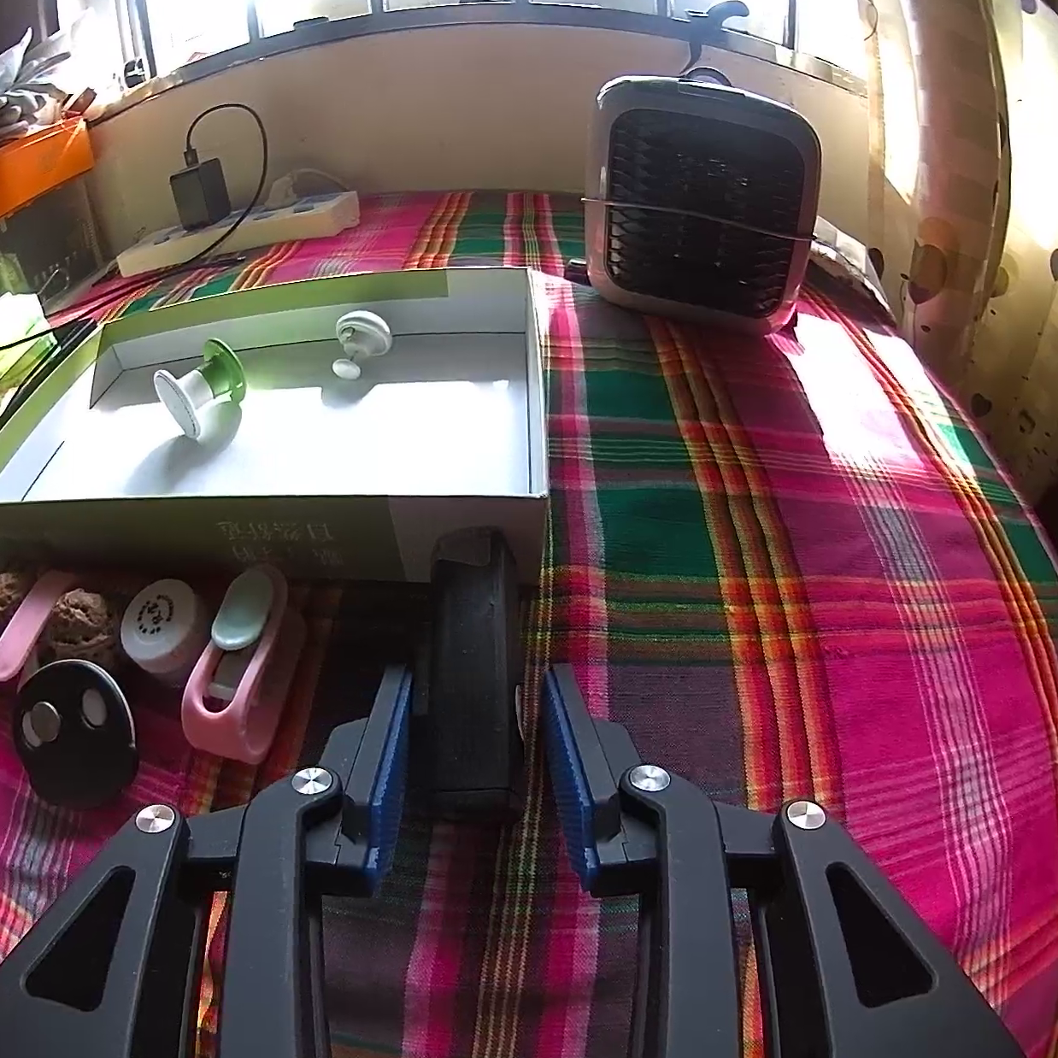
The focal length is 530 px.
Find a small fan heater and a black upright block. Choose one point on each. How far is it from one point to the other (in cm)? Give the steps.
Small fan heater: at (705, 205), depth ~ 19.0 cm
Black upright block: at (473, 667), depth ~ 10.9 cm
Difference in the image plane ~ 21.4 cm
Depth difference = 19.0 - 10.9 = 8.1 cm
Total distance = sqrt(difference in the image plane**2 + depth difference**2) = sqrt(21.4**2 + 8.1**2) = 22.9 cm
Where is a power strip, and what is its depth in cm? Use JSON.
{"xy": [243, 236], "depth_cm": 37.8}
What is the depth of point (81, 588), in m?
0.126
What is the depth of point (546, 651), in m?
0.137
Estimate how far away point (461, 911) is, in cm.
9.6
